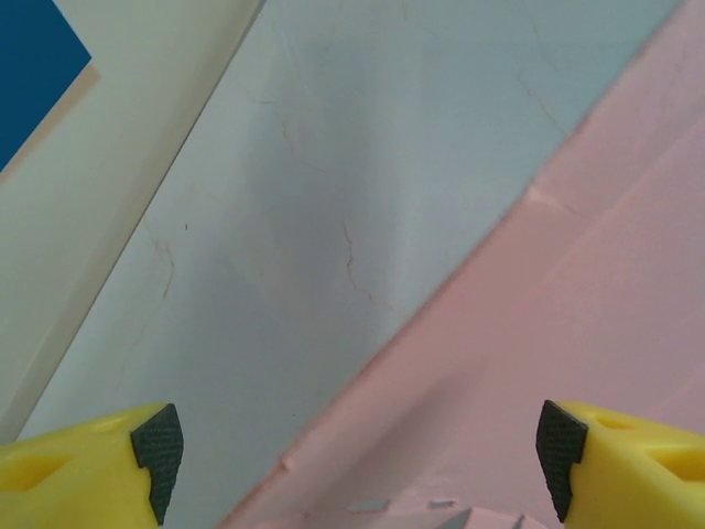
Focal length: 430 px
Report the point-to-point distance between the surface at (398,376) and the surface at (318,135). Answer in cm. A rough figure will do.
28 cm.
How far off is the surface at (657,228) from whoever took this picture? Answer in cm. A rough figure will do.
37 cm.
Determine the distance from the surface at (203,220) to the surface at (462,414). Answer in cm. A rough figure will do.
30 cm.
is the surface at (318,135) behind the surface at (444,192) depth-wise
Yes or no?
Yes.
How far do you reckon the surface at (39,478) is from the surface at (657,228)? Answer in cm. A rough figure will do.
44 cm.
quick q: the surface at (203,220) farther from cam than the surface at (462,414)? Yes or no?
Yes.
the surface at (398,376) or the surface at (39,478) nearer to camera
The surface at (39,478).
